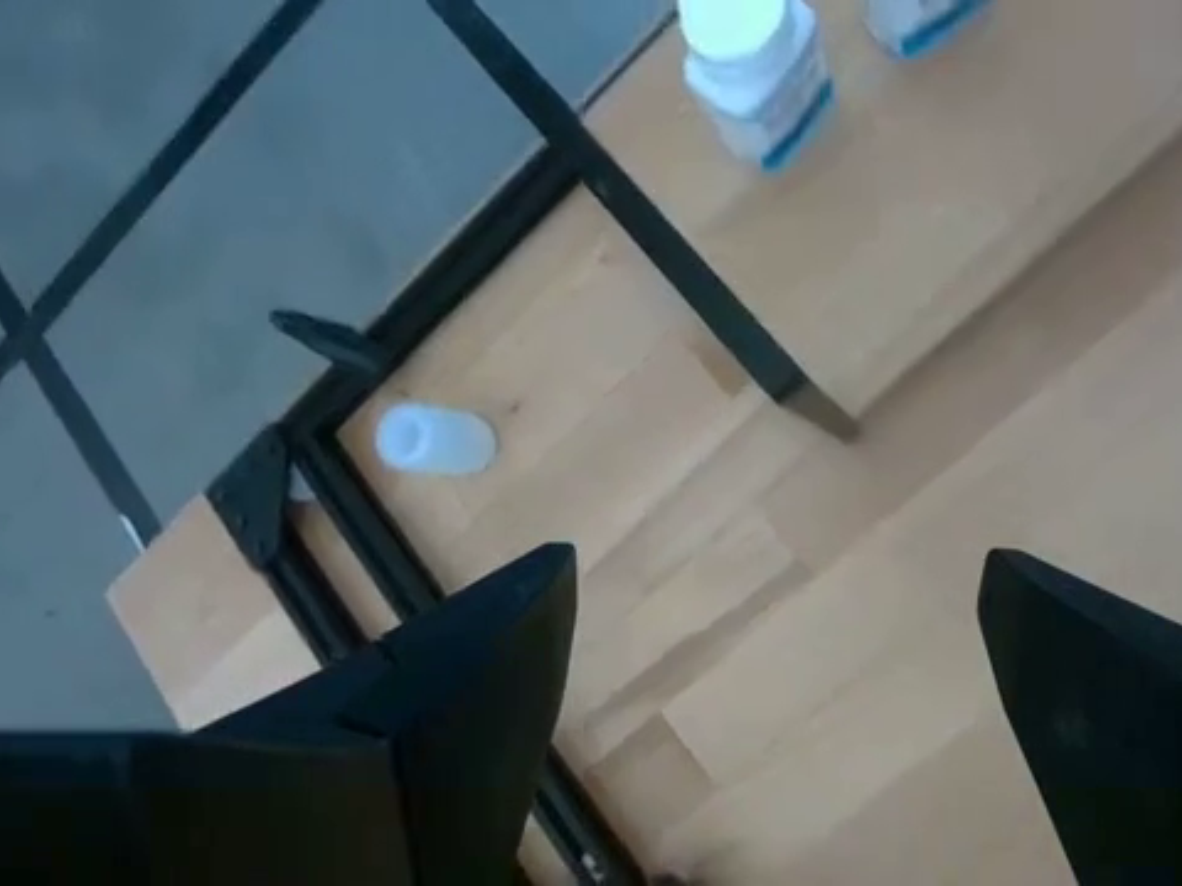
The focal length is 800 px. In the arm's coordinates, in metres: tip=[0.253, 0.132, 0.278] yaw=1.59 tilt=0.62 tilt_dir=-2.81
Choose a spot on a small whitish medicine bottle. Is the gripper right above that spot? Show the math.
Small whitish medicine bottle: at (759, 82)
Spot straight below the gripper: (860, 625)
Gap right in the picture: about -0.022 m
Gap up in the picture: about 0.194 m
Picture right, in the arm's axes = (cos(yaw), sin(yaw)) = (cos(1.59), sin(1.59)) = (-0.019, 1.000)
Picture up, in the arm's axes = (-sin(yaw), cos(yaw)) = (-1.000, -0.019)
Move = gap right * picture right + gap up * picture up = -0.022 * (-0.019, 1.000) + 0.194 * (-1.000, -0.019) = (-0.194, -0.026) m
New position = tip + move = (0.253, 0.132) + (-0.194, -0.026) = (0.059, 0.106) m
Length of the move = sqrt((-0.194)^2 + (-0.026)^2) = 0.196 m
Lined up (within 0.02 m)? 0.196 >= 0.02, so no
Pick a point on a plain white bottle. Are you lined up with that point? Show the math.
Plain white bottle: at (432, 439)
Spot straight below the gripper: (860, 625)
Gap right in the picture: about -0.198 m
Gap up in the picture: about 0.089 m
Picture right, in the arm's axes = (cos(yaw), sin(yaw)) = (cos(1.59), sin(1.59)) = (-0.019, 1.000)
Picture up, in the arm's axes = (-sin(yaw), cos(yaw)) = (-1.000, -0.019)
Move = gap right * picture right + gap up * picture up = -0.198 * (-0.019, 1.000) + 0.089 * (-1.000, -0.019) = (-0.085, -0.200) m
New position = tip + move = (0.253, 0.132) + (-0.085, -0.200) = (0.168, -0.068) m
Length of the move = sqrt((-0.085)^2 + (-0.200)^2) = 0.217 m
Lined up (within 0.02 m)? 0.217 >= 0.02, so no
